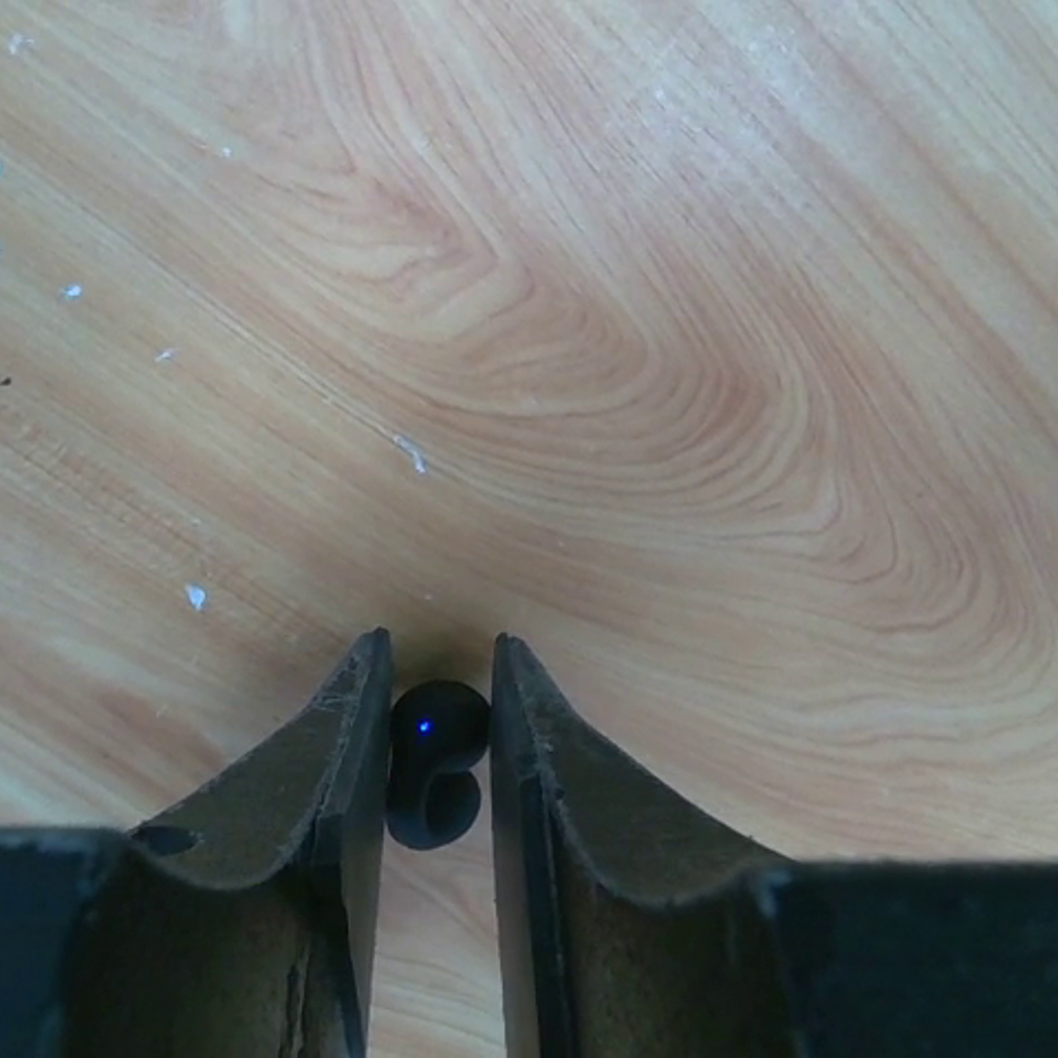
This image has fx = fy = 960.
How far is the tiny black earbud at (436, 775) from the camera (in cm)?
14.9
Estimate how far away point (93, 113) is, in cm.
12.5
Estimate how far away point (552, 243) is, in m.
0.136
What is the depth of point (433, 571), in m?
0.150
